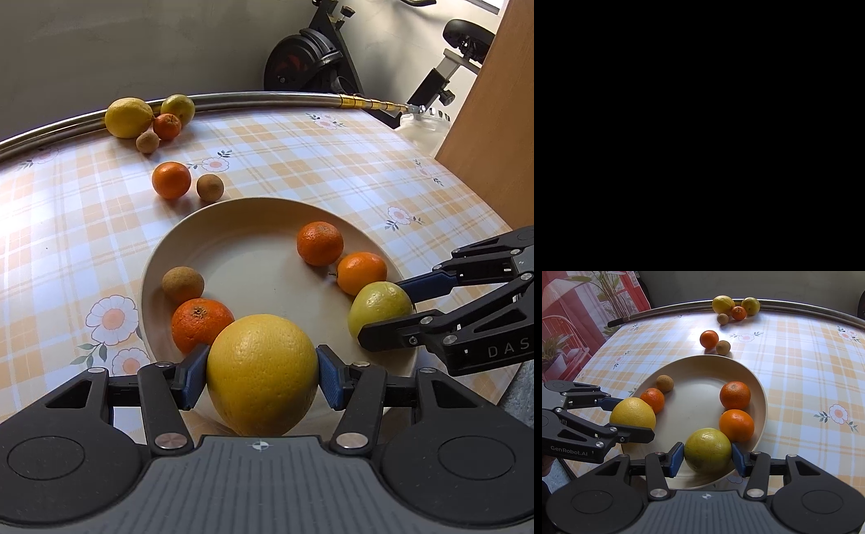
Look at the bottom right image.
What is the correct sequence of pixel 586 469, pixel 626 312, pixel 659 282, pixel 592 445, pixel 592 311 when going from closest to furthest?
pixel 592 445 → pixel 586 469 → pixel 592 311 → pixel 626 312 → pixel 659 282

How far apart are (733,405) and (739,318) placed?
9.83 inches

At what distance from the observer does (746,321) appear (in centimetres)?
34.0

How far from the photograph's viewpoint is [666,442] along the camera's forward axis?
206 mm

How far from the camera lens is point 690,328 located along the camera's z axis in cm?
37.4

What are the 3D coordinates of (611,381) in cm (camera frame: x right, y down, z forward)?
(-21.1, -4.8, 33.4)

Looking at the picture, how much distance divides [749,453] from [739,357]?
7.98 inches

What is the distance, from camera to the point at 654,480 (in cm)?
6.4

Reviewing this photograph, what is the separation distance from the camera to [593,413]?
0.290 m

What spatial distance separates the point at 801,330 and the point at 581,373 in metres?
0.630

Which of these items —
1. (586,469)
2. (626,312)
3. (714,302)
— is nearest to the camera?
(586,469)

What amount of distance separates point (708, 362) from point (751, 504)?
0.224m

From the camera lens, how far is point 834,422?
0.160 m

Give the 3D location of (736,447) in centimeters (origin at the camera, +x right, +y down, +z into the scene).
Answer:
(2.6, 3.5, 12.4)

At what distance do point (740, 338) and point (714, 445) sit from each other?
0.244 metres

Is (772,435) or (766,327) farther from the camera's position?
(766,327)

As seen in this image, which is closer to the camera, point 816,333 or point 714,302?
point 816,333

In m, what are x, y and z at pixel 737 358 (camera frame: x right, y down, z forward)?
(0.057, -0.075, 0.270)

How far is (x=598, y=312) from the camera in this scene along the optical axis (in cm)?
68.3

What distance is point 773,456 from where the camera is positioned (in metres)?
0.164

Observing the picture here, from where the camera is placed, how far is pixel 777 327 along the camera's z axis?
30.0 centimetres

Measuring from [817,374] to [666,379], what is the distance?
0.767 feet

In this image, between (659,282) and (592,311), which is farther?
(659,282)
